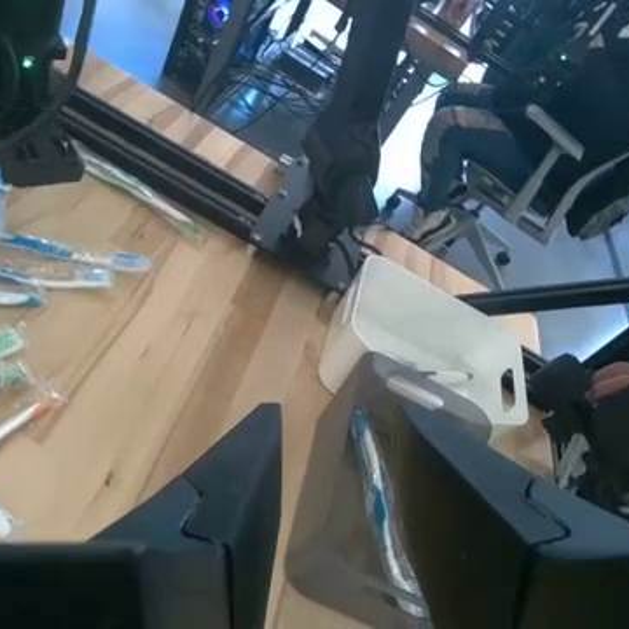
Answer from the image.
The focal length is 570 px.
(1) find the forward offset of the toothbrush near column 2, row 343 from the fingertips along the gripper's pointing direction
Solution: Looks like 0.294 m.
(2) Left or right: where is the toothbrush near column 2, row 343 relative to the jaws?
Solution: For the toothbrush near column 2, row 343, it's left.
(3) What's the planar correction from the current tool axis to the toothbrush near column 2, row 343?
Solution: It's 0.232 m left and 0.106 m down in the gripper's frame.
